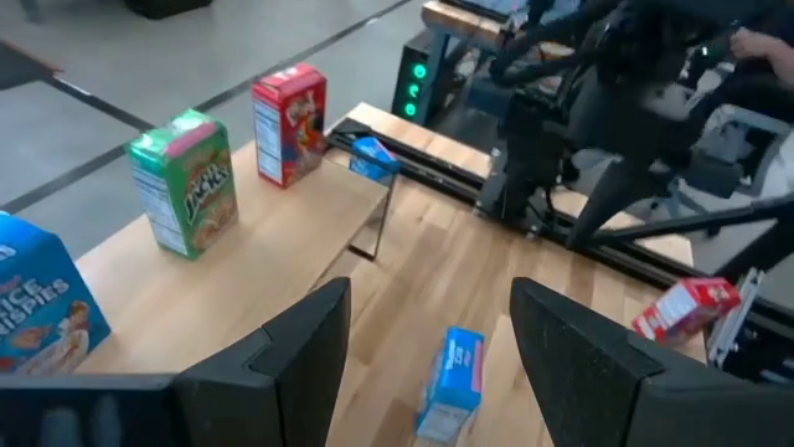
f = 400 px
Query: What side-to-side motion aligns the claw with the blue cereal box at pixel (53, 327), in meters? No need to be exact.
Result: 0.25 meters to the left.
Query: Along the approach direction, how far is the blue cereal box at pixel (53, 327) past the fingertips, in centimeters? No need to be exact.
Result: Approximately 14 centimeters.
